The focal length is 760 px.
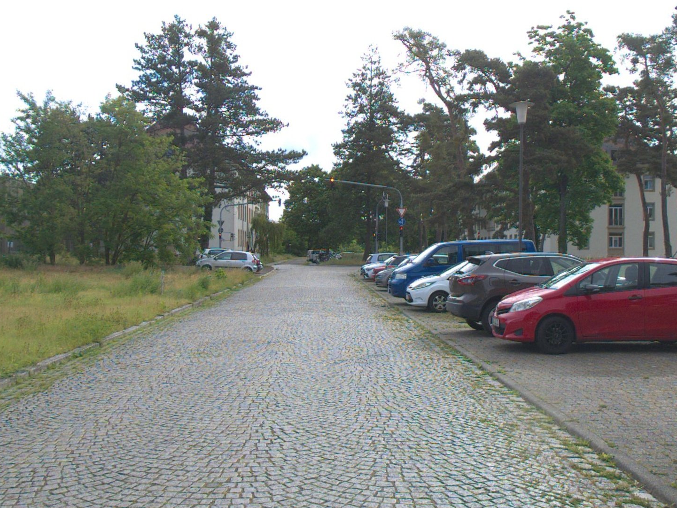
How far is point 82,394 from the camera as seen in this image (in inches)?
323

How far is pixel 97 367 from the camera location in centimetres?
1057

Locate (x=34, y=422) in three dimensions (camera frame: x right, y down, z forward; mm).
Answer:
(-2794, 1469, 6956)

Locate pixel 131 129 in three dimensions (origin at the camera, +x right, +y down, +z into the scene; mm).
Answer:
(-12434, -7083, 45376)

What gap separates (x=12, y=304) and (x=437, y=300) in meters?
11.3

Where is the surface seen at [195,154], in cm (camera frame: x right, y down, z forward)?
(-1191, -792, 6314)

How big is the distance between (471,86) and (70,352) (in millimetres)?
40128

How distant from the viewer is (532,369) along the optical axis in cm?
1054

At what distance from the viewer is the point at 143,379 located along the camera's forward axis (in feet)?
30.4

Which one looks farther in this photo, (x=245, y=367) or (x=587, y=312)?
(x=587, y=312)

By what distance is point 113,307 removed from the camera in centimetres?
1932

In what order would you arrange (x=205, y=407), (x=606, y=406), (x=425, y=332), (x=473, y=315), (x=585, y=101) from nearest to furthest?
1. (x=205, y=407)
2. (x=606, y=406)
3. (x=473, y=315)
4. (x=425, y=332)
5. (x=585, y=101)

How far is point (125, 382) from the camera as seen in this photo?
9.06m

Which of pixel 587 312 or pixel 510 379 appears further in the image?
pixel 587 312

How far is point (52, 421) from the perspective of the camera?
7.05 m

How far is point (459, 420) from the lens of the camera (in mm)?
7212

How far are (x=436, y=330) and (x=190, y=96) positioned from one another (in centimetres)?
5796

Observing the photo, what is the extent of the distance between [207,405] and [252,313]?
1192 cm

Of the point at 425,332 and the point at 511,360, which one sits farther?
the point at 425,332

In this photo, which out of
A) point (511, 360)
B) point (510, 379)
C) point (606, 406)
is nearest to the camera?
point (606, 406)

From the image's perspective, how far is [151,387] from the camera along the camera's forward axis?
28.8ft

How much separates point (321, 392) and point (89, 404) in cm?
242

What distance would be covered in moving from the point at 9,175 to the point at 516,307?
121 feet
